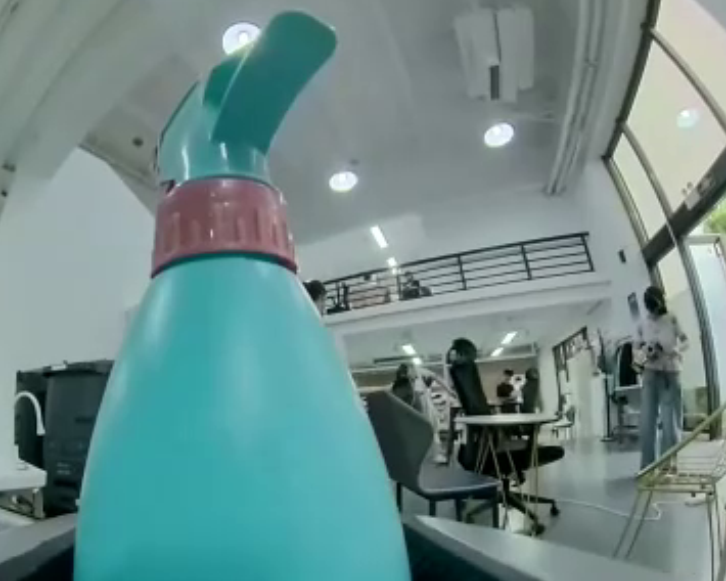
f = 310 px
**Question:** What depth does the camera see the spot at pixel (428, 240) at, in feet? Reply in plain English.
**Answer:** Maybe 19.8 ft.

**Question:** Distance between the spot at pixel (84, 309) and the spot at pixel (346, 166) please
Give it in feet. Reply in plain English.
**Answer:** Straight line: 15.4 ft.

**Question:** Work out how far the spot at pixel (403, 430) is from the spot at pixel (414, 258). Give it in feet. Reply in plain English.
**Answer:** It's about 17.3 ft.

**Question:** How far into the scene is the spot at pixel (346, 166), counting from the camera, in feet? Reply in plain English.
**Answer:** Estimated at 18.2 ft.

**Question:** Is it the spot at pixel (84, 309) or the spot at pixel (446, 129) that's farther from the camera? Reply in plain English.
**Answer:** The spot at pixel (446, 129), it's more distant.

